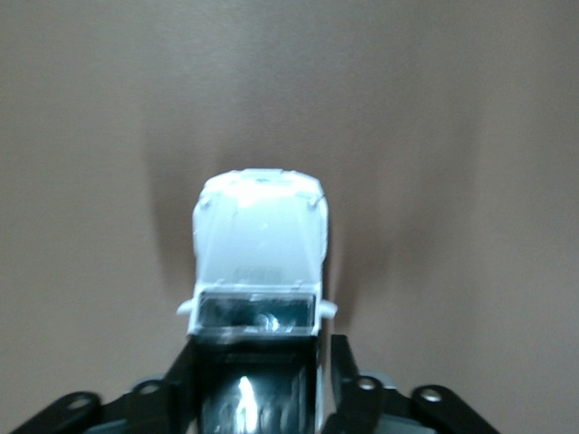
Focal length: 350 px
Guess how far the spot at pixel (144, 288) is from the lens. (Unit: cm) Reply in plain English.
Approximately 16.3 cm.
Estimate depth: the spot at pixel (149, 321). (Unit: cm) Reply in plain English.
It's about 16.6 cm away.
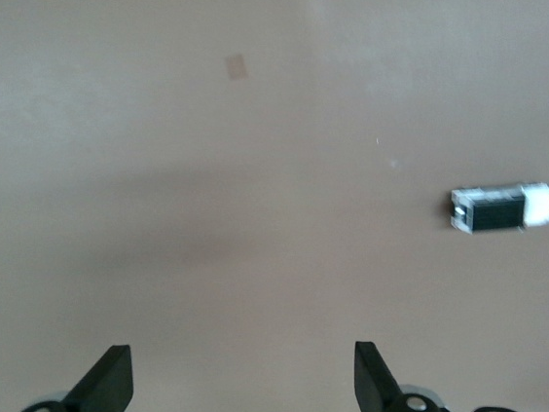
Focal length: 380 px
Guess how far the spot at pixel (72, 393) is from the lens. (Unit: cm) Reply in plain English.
Approximately 11.6 cm.
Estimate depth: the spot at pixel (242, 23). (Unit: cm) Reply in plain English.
It's about 47.1 cm away.
